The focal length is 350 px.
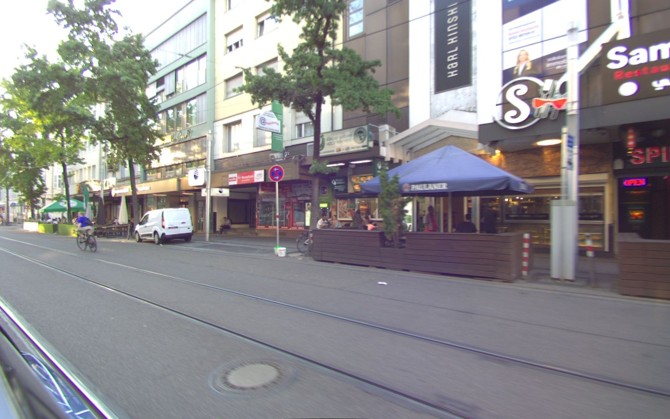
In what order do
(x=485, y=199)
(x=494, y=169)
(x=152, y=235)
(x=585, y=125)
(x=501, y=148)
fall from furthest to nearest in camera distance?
(x=152, y=235) > (x=485, y=199) > (x=501, y=148) > (x=585, y=125) > (x=494, y=169)

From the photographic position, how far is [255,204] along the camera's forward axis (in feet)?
69.8

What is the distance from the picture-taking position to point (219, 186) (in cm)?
1960

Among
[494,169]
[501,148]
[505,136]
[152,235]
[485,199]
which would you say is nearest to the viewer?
[494,169]

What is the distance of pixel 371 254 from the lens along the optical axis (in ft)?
31.6

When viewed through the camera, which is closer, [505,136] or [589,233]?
[589,233]

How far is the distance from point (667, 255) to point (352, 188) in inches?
452

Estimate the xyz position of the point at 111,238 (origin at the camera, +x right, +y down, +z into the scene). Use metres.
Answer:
(-15.09, 2.04, 24.02)

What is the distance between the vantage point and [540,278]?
25.0 feet

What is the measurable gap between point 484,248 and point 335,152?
774cm

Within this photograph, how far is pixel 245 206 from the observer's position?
26.1 metres

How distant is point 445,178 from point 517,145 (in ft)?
12.6

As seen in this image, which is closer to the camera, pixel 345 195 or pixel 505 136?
pixel 505 136

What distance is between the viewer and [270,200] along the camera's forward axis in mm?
20501

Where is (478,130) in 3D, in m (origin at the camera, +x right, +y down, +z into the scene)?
(4.65, -2.36, 10.89)

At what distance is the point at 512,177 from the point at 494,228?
5.01 m

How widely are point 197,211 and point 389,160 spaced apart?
18.0 metres

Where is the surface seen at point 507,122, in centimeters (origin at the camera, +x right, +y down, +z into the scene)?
(510, -239, 998)

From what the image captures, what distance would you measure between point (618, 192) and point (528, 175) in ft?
8.29

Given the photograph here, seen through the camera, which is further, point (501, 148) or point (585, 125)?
point (501, 148)

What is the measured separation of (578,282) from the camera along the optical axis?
7.32m

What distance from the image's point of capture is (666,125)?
869cm

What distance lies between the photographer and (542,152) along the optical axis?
11022 millimetres
